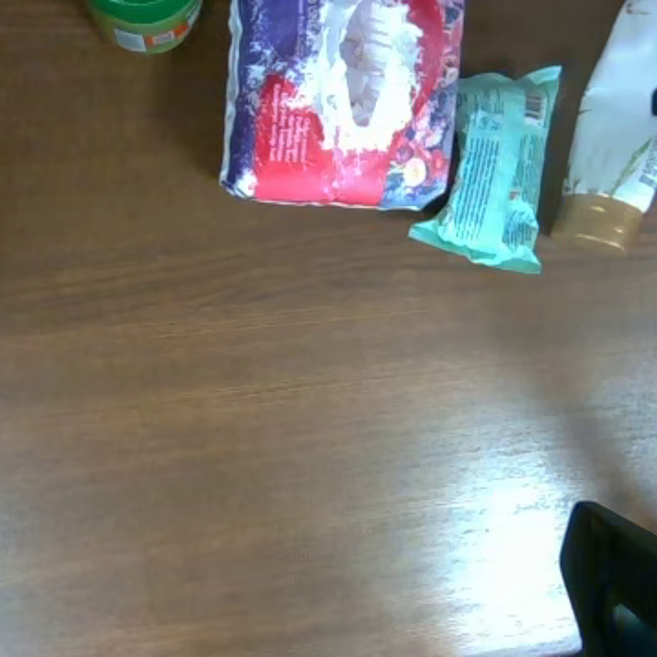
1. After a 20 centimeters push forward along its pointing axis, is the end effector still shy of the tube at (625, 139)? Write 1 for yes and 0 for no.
1
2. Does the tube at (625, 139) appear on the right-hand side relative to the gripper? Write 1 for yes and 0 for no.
1
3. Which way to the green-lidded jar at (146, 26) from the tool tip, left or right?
left
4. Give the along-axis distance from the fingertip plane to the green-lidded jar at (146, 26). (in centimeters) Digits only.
26.1
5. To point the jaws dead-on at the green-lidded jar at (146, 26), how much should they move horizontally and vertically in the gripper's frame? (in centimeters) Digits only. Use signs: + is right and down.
[-6.5, -7.9]
